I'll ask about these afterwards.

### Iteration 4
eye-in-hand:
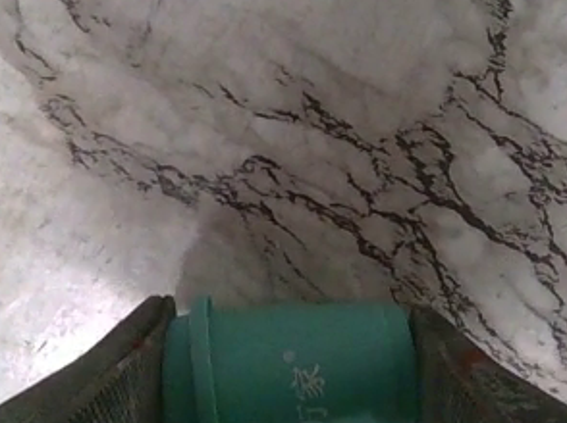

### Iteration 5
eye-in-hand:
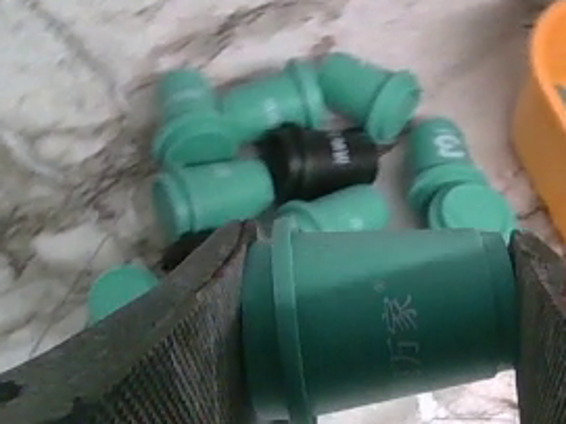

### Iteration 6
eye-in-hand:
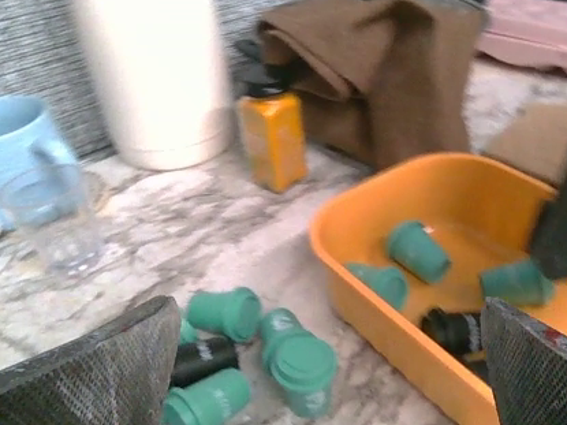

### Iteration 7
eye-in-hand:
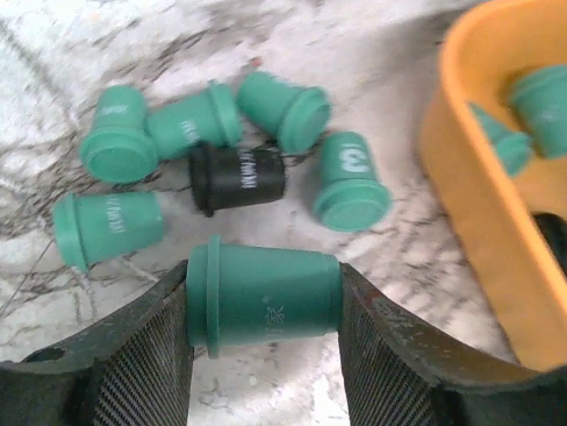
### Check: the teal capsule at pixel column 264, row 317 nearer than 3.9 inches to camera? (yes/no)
no

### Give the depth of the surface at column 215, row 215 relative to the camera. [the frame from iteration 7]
9.0 inches

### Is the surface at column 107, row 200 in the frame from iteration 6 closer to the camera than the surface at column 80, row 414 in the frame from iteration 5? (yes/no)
no

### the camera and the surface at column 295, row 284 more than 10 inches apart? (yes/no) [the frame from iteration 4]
no

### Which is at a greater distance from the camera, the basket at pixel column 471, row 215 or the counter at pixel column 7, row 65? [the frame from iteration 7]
the counter

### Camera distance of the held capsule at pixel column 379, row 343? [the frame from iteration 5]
5.0 inches

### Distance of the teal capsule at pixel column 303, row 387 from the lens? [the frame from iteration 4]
5.0 inches

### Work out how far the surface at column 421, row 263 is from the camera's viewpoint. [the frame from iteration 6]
14.5 inches

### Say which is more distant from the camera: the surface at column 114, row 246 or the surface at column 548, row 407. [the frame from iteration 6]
the surface at column 114, row 246

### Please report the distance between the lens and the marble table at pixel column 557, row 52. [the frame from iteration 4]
5.3 inches

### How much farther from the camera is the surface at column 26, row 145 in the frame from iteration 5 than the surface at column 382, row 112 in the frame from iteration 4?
9.0 inches

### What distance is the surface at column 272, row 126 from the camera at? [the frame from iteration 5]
14.2 inches

